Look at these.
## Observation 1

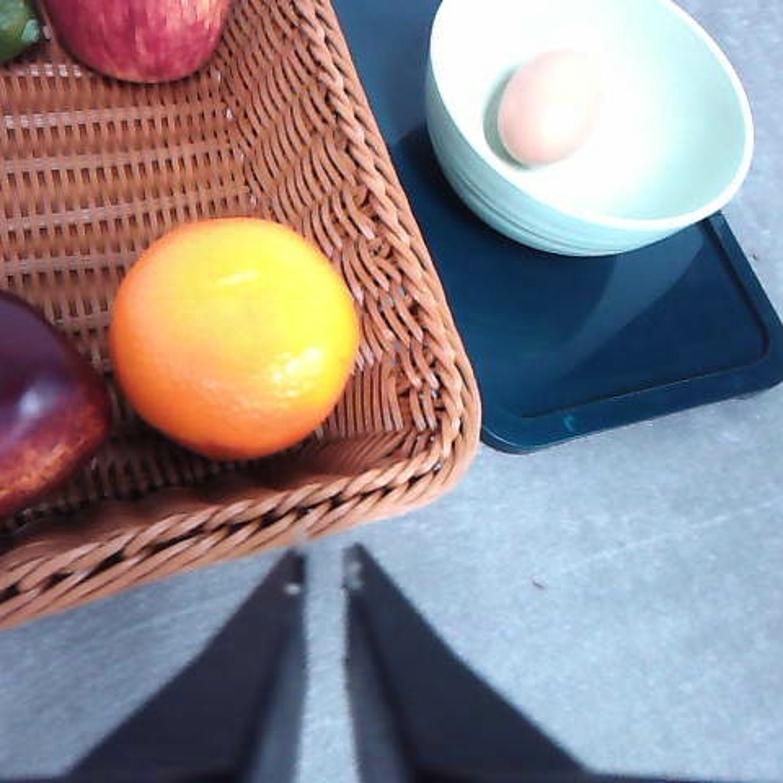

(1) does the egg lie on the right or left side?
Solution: right
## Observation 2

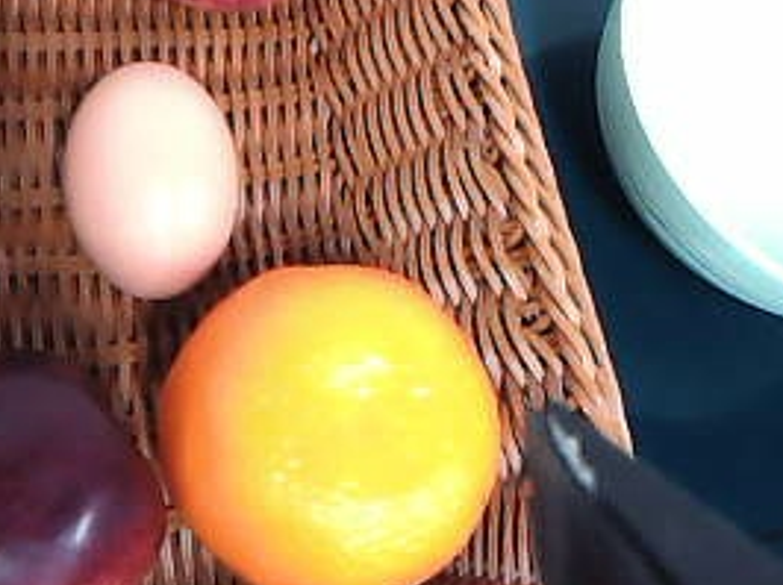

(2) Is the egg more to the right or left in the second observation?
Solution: left
